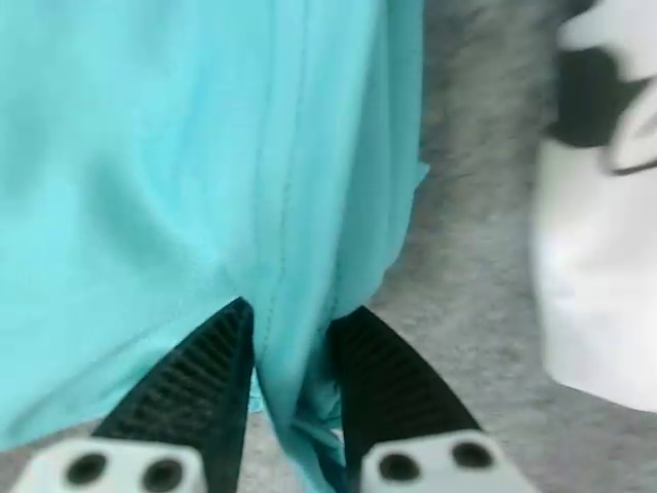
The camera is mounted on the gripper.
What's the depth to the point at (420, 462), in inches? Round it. 3
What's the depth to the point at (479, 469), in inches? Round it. 3
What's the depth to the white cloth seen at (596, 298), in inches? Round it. 5
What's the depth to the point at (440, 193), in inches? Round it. 5
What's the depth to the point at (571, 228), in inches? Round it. 5
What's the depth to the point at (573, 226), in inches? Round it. 5
